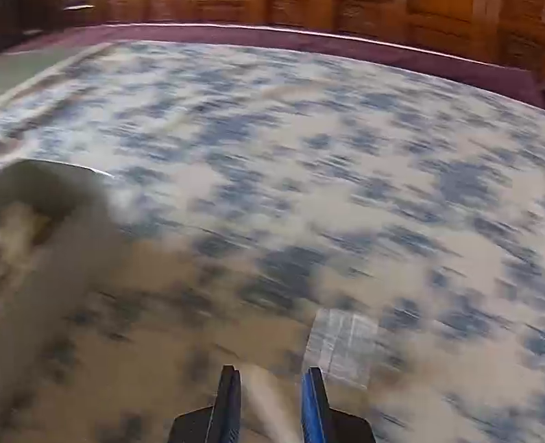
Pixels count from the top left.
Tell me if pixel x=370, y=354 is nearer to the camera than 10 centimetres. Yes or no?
No.

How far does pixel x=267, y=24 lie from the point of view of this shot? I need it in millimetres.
The camera is 1268 millimetres from pixel x=267, y=24.

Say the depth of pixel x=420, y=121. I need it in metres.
The camera is 0.450 metres from pixel x=420, y=121.

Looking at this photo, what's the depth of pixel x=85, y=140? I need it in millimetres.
It's about 424 millimetres away.

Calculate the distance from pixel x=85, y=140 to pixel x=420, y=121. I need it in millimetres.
I get 370 millimetres.

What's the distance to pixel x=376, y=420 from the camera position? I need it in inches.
About 7.5 inches from the camera.

